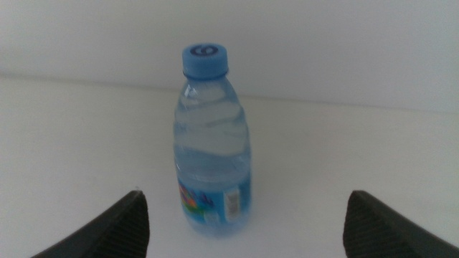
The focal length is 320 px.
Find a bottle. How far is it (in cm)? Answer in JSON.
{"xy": [208, 86], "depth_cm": 22.0}
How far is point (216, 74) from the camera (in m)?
0.217
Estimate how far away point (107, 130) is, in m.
0.451
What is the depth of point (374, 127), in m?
0.447
